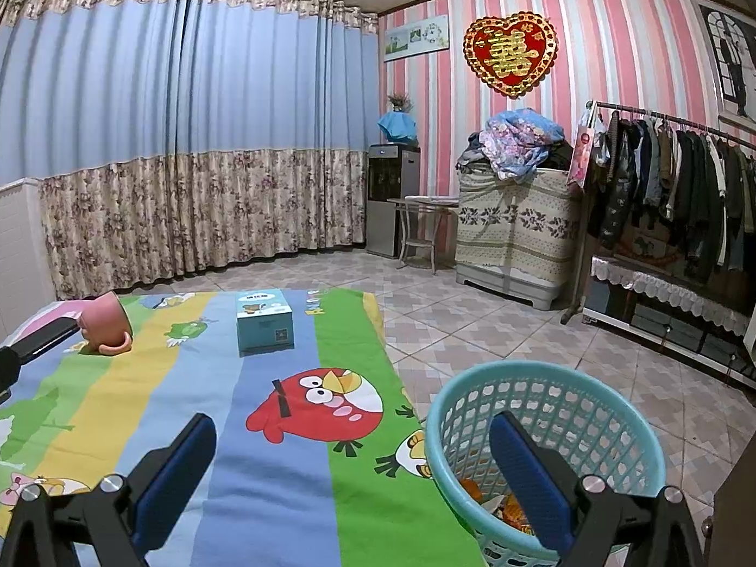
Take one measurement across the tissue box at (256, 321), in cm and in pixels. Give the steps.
Real span ≈ 6.9 cm
Edge pixels: (237, 323), (291, 318)
Apparent span = √((291 - 237)² + (323 - 318)²) = 54 px
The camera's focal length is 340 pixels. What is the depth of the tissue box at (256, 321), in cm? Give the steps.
Distance from the camera = focal length × real span / apparent span = 340 × 6.9 / 54 = 43.4 cm
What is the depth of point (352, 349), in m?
0.419
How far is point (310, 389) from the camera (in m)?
0.339
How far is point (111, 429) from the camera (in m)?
0.251
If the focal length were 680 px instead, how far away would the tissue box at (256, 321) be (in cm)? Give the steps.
Distance from the camera = focal length × real span / apparent span = 680 × 6.9 / 54 = 86.9 cm
